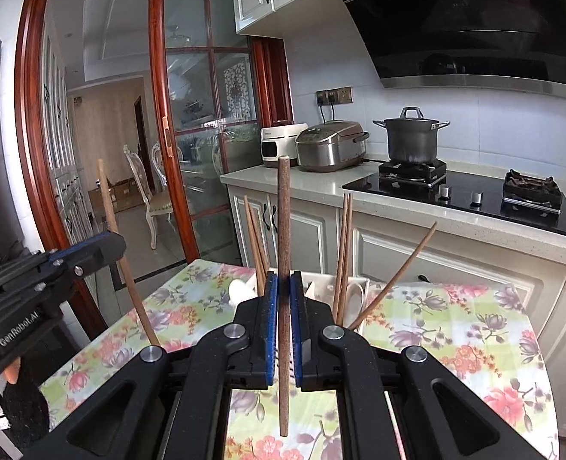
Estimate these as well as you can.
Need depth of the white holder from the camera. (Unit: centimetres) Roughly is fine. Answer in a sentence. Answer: The distance from the camera to the white holder is 33 centimetres.
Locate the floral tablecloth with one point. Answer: (453,340)
